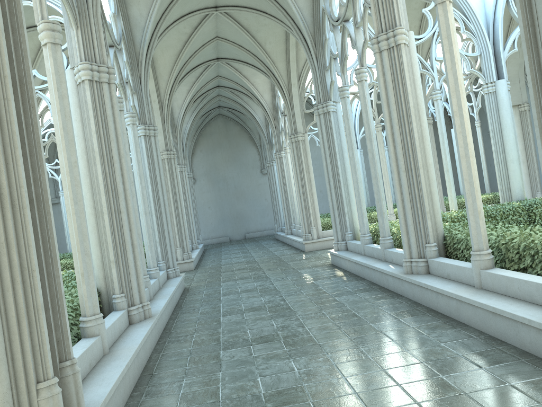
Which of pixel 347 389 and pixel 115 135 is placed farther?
pixel 115 135

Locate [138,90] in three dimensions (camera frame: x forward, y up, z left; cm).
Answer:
(1125, 271, 316)

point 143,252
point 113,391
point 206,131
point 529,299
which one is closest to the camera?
point 113,391

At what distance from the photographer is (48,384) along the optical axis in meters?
3.01

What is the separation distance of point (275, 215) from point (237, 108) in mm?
5980

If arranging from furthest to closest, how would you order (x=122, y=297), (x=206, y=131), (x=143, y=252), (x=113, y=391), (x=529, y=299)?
(x=206, y=131) → (x=143, y=252) → (x=122, y=297) → (x=529, y=299) → (x=113, y=391)

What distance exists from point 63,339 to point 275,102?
17960 millimetres

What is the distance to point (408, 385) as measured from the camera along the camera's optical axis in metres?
4.04

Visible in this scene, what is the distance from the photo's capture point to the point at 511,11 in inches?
491

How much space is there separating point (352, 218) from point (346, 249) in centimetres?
82

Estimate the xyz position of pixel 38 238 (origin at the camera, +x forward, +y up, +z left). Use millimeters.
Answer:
(3369, -253, 1669)

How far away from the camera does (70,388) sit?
339 centimetres

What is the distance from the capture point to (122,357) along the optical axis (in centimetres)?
495

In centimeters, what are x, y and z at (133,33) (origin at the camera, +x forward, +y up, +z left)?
(1101, 399, 322)

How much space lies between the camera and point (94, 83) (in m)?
6.62

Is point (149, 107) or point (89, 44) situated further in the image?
point (149, 107)

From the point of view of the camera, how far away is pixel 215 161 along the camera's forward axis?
28.8 m

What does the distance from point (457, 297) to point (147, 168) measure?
7819 millimetres

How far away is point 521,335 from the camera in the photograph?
446cm

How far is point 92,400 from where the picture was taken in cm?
380

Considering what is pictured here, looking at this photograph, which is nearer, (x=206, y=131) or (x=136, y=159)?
(x=136, y=159)

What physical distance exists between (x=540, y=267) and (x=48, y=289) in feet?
15.9

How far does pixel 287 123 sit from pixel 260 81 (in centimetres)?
278
